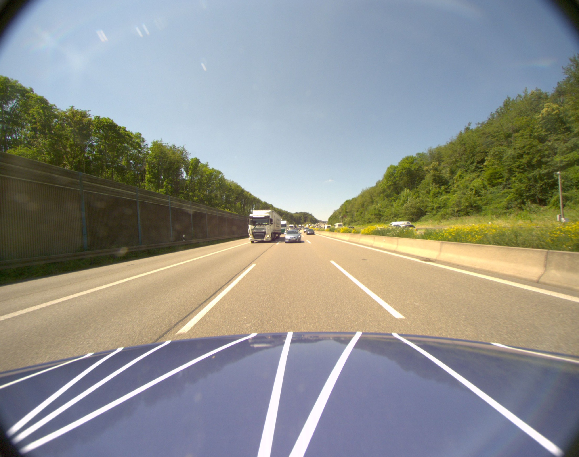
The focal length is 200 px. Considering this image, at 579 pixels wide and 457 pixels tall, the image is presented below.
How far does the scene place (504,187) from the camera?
3618cm

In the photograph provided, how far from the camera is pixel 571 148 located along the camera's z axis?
87.2 ft

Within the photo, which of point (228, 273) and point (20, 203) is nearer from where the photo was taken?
point (228, 273)

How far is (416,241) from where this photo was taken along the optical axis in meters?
12.0

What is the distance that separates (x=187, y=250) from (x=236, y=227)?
21.9 m

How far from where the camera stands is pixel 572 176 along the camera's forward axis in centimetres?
2545

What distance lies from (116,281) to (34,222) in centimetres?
612

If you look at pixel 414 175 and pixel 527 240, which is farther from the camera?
pixel 414 175

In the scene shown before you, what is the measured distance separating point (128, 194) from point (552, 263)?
20.5m

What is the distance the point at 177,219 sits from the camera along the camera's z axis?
20262 millimetres

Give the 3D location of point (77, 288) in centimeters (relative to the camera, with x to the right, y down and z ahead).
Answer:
(-674, 181, 643)

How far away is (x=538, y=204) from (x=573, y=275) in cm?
4078

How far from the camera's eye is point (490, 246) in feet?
22.9

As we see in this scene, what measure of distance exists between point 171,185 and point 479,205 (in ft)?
282

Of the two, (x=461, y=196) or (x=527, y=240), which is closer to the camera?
(x=527, y=240)

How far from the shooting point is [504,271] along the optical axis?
18.9 feet

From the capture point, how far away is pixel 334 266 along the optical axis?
870 centimetres

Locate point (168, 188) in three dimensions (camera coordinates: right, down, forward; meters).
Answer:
(-42.01, -14.38, 69.76)

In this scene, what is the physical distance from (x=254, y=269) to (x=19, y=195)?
10.5 metres

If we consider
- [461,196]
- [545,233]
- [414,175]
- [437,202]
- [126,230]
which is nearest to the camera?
[545,233]

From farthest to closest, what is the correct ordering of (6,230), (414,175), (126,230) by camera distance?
(414,175)
(126,230)
(6,230)

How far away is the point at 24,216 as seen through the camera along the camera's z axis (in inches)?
346

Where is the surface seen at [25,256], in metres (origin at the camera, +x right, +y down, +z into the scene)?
(-11.38, 1.11, 8.74)
